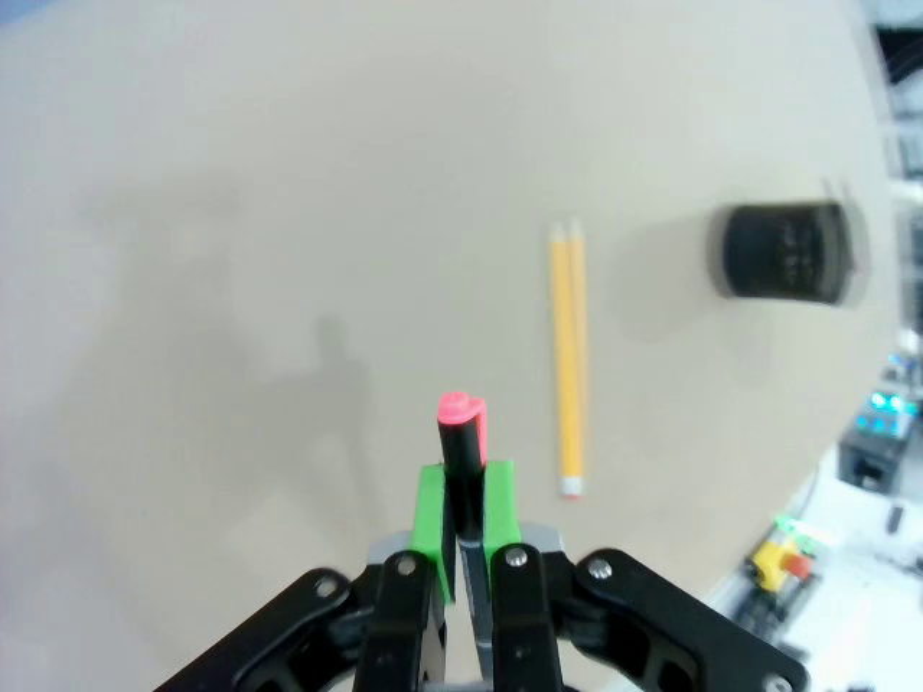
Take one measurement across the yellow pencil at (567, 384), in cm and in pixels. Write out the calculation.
Real size ~ 17.6 cm
Edges: (559, 228), (573, 496)
Size in pixels = sqrt((573 - 559)**2 + (496 - 228)**2) = 268 px
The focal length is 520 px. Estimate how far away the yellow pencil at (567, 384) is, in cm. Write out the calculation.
Depth = focal length * real size / size in pixels = 520 * 17.6 / 268 = 34.1 cm
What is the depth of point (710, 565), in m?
0.448
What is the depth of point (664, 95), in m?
0.337
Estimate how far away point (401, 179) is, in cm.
26.1
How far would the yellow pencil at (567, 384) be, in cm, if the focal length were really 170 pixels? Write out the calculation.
Depth = focal length * real size / size in pixels = 170 * 17.6 / 268 = 11.2 cm
